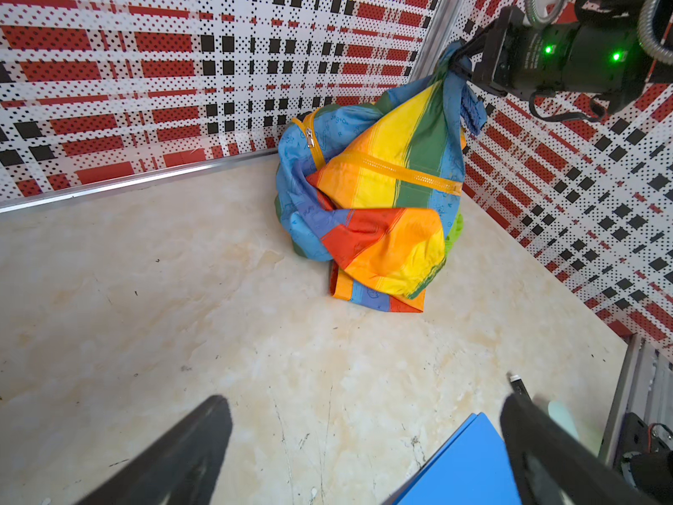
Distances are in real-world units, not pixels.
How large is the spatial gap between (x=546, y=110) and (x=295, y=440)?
69.9cm

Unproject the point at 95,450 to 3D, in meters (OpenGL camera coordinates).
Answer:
(-0.219, -0.170, -0.286)

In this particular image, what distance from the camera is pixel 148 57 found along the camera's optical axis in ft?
1.343

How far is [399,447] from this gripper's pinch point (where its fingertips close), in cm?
30.2

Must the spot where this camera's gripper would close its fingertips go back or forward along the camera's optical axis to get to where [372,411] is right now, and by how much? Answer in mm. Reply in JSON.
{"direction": "forward", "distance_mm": 257}

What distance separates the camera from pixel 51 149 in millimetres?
429

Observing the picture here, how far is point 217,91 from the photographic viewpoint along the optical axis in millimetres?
495

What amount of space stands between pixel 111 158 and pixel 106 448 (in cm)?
38.7

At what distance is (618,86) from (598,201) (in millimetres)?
422

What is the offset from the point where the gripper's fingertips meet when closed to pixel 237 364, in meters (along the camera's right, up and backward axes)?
(-0.124, -0.074, -0.257)

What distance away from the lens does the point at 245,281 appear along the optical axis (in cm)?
41.3

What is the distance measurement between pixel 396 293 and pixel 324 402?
0.541 feet

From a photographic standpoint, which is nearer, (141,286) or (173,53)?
(141,286)

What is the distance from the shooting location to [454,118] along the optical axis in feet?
1.197

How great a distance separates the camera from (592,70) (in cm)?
22.6

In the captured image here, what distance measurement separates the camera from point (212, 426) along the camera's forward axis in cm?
9.0

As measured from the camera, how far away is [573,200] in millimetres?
553

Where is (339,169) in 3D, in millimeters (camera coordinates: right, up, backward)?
(6, 110, -399)

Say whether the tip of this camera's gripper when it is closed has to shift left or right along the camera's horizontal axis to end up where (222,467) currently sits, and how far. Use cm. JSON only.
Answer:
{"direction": "left", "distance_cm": 12.0}

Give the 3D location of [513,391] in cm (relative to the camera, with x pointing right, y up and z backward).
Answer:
(27.1, -19.8, -40.7)

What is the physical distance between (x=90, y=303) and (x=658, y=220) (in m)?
0.890

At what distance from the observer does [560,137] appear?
0.533 metres

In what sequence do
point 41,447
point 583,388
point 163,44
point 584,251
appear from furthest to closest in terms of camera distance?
point 584,251, point 583,388, point 163,44, point 41,447

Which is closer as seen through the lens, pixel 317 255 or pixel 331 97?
pixel 317 255

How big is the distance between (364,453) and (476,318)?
0.277 m

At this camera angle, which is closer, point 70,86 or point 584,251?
point 70,86

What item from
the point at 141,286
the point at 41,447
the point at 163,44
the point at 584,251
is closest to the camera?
the point at 41,447
